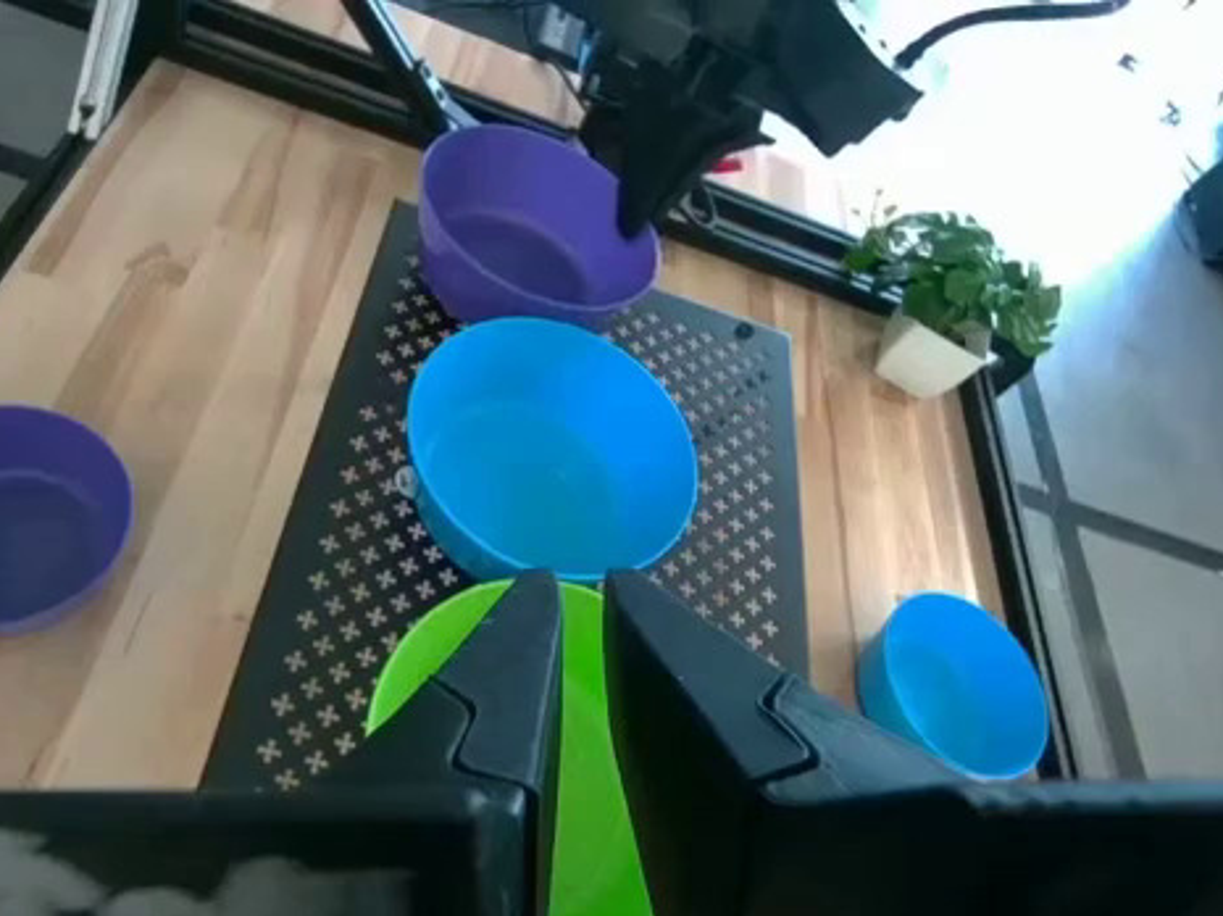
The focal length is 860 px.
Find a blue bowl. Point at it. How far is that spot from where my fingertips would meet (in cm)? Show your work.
Where the fingertips would meet: pixel (604, 616), depth ~ 10.9 cm
Blue bowl: pixel (551, 438), depth ~ 36.9 cm
Ahead = object depth - fingertip depth = 36.9 - 10.9 = 26.0 cm
Right of the fingertips ~ 0.2 cm
Down from the fingertips ~ -3.2 cm
Distance = sqrt(ahead**2 + right**2 + down**2) = sqrt(26.0**2 + 0.2**2 + (-3.2)**2) = 26.2 cm
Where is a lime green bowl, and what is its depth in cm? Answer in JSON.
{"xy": [603, 909], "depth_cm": 26.9}
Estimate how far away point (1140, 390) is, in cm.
248.3
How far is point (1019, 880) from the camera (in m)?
0.04
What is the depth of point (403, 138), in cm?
69.5
